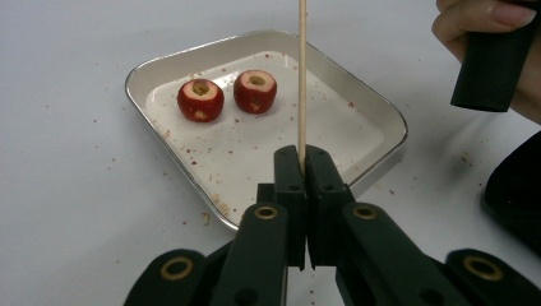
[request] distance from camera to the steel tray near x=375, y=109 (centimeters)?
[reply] Around 20.9 centimeters.
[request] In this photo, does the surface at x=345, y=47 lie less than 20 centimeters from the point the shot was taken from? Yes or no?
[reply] No
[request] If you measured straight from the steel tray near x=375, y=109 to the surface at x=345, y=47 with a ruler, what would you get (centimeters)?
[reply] roughly 10.4 centimeters
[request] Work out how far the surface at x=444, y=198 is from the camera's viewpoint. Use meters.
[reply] Roughly 0.180 meters from the viewpoint.
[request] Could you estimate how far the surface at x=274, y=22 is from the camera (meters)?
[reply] Close to 0.291 meters.
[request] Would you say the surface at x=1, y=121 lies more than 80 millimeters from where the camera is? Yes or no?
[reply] Yes
